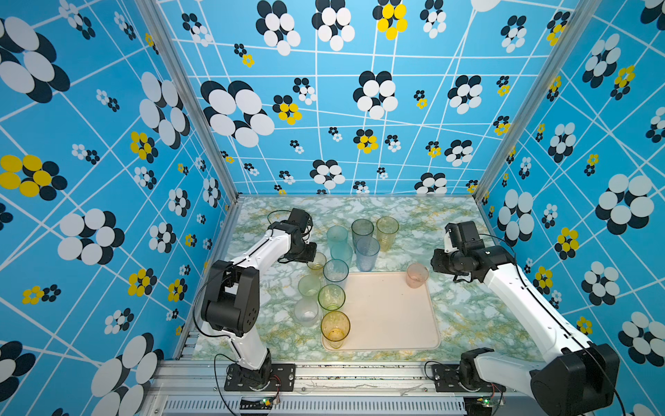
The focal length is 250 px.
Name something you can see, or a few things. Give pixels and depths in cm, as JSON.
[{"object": "short clear dimpled cup", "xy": [307, 312], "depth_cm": 87.4}, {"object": "short pink dimpled cup", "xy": [416, 275], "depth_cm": 94.4}, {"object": "short green cup", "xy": [309, 285], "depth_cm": 95.5}, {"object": "aluminium base rail", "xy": [321, 389], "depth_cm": 73.9}, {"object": "grey tall glass", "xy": [359, 228], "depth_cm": 96.2}, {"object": "blue tall dimpled cup", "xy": [367, 250], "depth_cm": 95.5}]
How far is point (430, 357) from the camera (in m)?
0.792
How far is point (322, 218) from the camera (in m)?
1.146
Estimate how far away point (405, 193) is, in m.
1.316
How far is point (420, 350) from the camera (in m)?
0.801
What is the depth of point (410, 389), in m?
0.736
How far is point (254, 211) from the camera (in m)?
1.174
